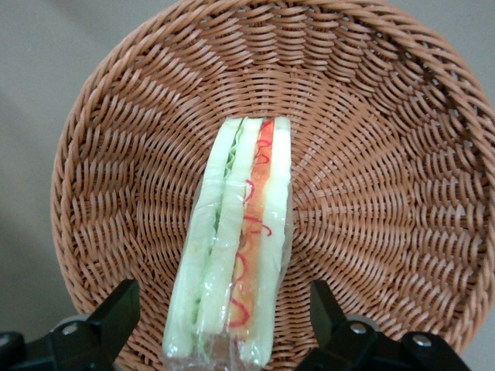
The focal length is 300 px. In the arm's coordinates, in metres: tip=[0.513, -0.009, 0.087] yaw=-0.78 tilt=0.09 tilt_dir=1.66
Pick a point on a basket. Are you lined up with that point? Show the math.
Basket: pixel (390, 114)
Going straight down, the gripper lands at: (227, 285)
Offset right in the picture ≈ 0.109 m
Offset up in the picture ≈ 0.098 m
Picture right, in the arm's axes = (cos(yaw), sin(yaw)) = (cos(-0.78), sin(-0.78)) = (0.711, -0.703)
Picture up, in the arm's axes = (-sin(yaw), cos(yaw)) = (0.703, 0.711)
Move = offset right · picture right + offset up · picture up = 0.109 · (0.711, -0.703) + 0.098 · (0.703, 0.711) = (0.146, -0.007) m
New position = tip + move = (0.513, -0.009) + (0.146, -0.007) = (0.659, -0.016) m
Length of the move = √(0.146² + (-0.007)²) = 0.146 m
Lined up (within 0.02 m)? 0.146 ≥ 0.02, so no
